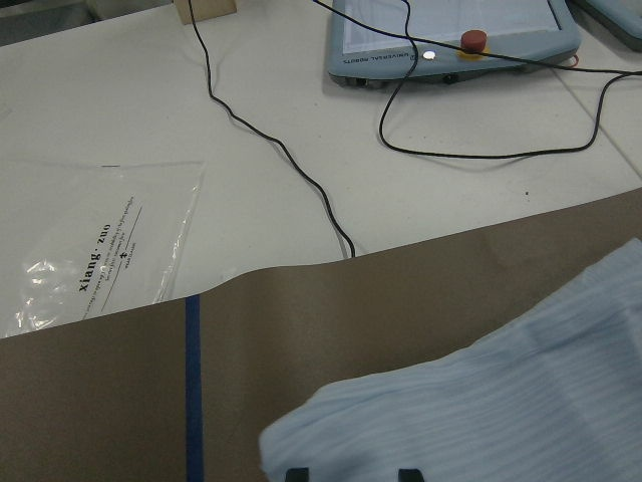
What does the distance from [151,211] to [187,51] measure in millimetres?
323

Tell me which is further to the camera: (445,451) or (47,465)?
(47,465)

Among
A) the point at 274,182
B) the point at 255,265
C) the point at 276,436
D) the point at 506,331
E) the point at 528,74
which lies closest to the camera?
the point at 276,436

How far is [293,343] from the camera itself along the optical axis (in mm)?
283

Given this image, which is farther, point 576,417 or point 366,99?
point 366,99

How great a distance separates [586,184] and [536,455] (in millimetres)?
317

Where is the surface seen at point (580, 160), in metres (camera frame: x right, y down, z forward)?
(0.263, -0.085, 0.474)

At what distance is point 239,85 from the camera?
63.9 cm

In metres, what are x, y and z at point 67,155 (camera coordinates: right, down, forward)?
(-0.328, -0.114, 0.602)

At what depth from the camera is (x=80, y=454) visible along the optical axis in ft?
0.864

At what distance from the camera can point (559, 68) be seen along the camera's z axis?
553mm

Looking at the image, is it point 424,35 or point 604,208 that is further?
point 424,35

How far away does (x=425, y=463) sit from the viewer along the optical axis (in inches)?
8.84

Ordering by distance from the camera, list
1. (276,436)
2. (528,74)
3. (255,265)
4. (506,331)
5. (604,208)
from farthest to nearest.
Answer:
(528,74), (255,265), (604,208), (506,331), (276,436)

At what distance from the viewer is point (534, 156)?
0.486 meters

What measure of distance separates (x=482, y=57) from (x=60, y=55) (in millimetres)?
663

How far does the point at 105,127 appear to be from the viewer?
2.055ft

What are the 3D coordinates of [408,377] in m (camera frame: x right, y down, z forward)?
(0.046, 0.071, 0.247)

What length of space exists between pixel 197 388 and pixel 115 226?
29.6cm

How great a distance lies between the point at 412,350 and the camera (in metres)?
0.271

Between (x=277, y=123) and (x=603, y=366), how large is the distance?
0.445 metres

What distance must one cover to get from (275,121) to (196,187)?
133 millimetres

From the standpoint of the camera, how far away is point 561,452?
0.230 metres
